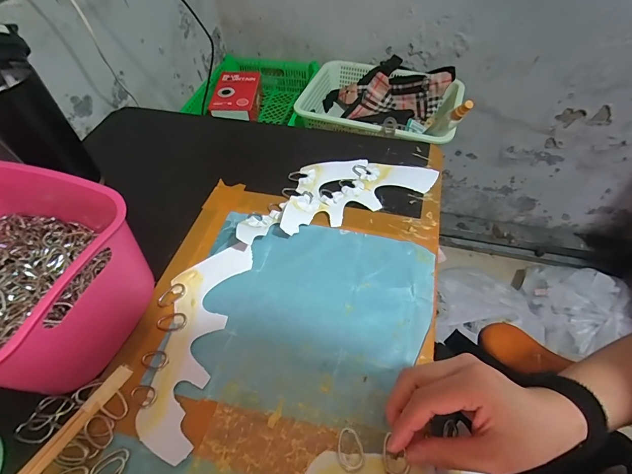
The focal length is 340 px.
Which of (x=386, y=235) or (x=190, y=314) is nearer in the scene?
(x=190, y=314)

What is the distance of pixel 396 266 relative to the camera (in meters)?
0.40

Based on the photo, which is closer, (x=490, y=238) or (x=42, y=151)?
(x=42, y=151)

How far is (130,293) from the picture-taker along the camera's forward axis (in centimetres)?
34.9

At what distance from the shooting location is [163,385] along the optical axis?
32.9 cm

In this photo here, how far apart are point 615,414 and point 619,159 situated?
1.09 metres

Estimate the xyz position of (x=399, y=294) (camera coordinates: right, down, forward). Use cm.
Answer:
(9.4, 6.5, 38.3)

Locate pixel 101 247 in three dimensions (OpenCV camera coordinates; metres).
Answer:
(-0.193, 0.009, 0.304)

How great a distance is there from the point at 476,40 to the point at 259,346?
0.94 m

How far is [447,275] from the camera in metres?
1.16

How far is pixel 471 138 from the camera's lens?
3.534 ft

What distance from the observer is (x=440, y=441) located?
0.24 meters

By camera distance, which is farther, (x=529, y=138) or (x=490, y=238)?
(x=490, y=238)

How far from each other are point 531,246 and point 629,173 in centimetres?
36.0

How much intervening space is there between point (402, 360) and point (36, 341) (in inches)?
12.62

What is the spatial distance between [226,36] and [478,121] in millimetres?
787

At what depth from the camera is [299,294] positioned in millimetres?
388

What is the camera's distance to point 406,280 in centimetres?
39.1

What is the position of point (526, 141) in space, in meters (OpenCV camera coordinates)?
(0.645, -0.292, 1.038)

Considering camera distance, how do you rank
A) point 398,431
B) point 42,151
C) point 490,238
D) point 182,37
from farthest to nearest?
point 490,238 → point 182,37 → point 42,151 → point 398,431

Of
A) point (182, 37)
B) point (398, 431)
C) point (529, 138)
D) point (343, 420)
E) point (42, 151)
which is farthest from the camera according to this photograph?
point (529, 138)

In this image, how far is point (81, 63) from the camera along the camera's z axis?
0.57 m

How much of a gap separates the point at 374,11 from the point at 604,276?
1.04 meters
